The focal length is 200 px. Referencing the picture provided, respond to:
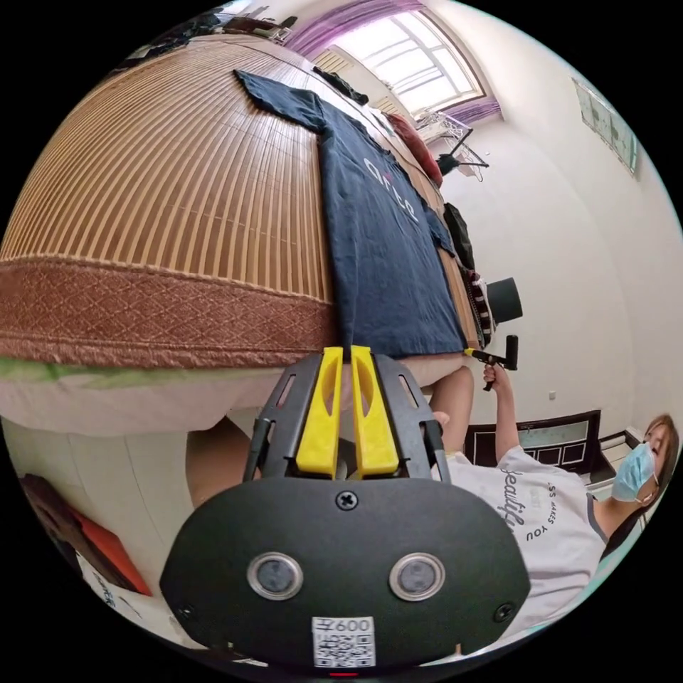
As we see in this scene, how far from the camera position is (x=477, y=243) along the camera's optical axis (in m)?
2.54

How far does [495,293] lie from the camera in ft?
6.55

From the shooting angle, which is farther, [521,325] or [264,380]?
[521,325]

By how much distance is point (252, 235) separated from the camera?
0.16 meters

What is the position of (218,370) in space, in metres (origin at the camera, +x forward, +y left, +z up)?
(0.131, 0.093, -0.016)

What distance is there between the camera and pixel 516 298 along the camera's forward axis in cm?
181.1

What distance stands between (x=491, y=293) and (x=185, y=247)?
9.238 feet

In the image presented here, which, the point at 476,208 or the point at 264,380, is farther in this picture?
the point at 476,208

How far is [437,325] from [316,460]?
484 millimetres

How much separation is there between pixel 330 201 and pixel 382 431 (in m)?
0.31

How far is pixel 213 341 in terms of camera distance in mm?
127

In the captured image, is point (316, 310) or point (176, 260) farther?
point (316, 310)

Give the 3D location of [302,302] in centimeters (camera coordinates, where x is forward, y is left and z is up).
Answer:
(19.2, 4.1, 4.5)

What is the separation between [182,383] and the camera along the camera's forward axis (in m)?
0.11

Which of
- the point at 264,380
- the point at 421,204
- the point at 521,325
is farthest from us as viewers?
the point at 521,325

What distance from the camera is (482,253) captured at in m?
2.51

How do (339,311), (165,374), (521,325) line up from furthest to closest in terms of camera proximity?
1. (521,325)
2. (339,311)
3. (165,374)

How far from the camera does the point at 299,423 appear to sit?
0.07 m

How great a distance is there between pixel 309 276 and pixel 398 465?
19.4 cm

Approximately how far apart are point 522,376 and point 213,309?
3.41 meters

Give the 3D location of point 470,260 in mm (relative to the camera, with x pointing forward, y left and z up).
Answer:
(929, -708, 487)

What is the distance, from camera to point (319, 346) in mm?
199

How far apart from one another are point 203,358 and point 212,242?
0.10 m
